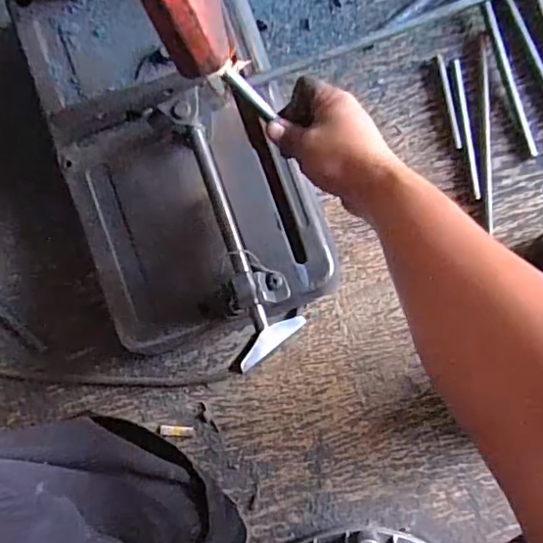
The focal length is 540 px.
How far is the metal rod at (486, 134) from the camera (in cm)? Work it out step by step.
Edges: (483, 35), (488, 231)
Real size ≈ 22.8 cm
Apparent size = √((488 - 483)² + (231 - 35)²) = 196 px
Depth = focal length × real size / apparent size = 540 × 22.8 / 196 = 62.8 cm
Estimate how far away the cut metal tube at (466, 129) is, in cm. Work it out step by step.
Edges: (454, 59), (477, 200)
Real size ≈ 16.6 cm
Apparent size = √((477 - 454)² + (200 - 59)²) = 143 px
Depth = focal length × real size / apparent size = 540 × 16.6 / 143 = 62.7 cm
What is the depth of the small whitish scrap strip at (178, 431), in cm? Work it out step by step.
Edges: (159, 430), (194, 433)
Real size ≈ 4.4 cm
Apparent size = √((194 - 159)² + (433 - 430)²) = 35 px
Depth = focal length × real size / apparent size = 540 × 4.4 / 35 = 67.9 cm
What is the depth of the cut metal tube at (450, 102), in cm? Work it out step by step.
Edges: (438, 54), (459, 151)
Real size ≈ 11.7 cm
Apparent size = √((459 - 438)² + (151 - 54)²) = 99 px
Depth = focal length × real size / apparent size = 540 × 11.7 / 99 = 63.8 cm
